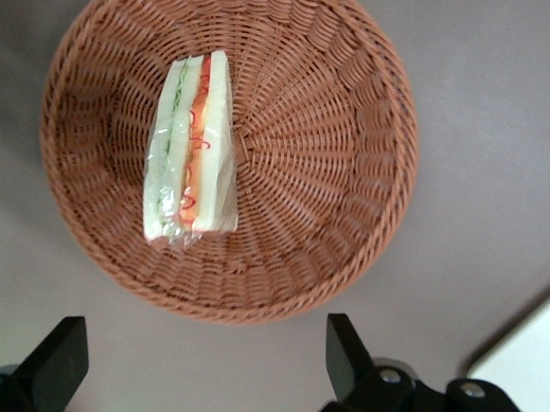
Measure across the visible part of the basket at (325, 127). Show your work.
Actual span: about 29.0 cm
Edge pixels: (41, 136), (417, 136)
Apparent span = 417 - 41 = 376 px
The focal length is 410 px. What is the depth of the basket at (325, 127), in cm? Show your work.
Depth = focal length * actual span / apparent span = 410 * 29.0 / 376 = 31.6 cm
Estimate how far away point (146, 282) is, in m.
0.364
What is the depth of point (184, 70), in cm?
31.5
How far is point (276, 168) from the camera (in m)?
0.354
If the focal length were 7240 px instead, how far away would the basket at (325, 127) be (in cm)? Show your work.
Depth = focal length * actual span / apparent span = 7240 * 29.0 / 376 = 558.4 cm
